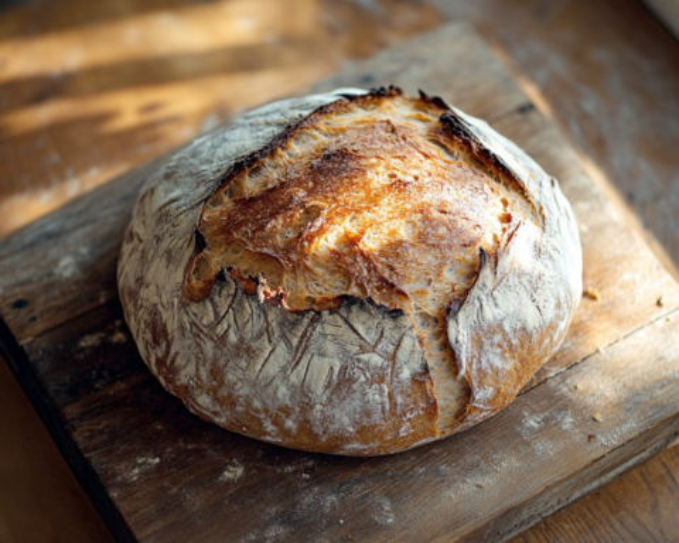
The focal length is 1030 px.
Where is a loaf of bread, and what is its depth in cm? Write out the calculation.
Position in the image: (351, 270)
Opposite edges: (122, 283), (580, 262)
Size in the image = √((580 − 122)² + (283 − 262)²) = 458 px
Real size ≈ 23.5 cm
Distance = focal length × real size / size in the image = 1030 × 23.5 / 458 = 52.8 cm
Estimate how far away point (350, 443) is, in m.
0.526
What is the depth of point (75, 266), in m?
0.625
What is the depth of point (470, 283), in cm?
52.1
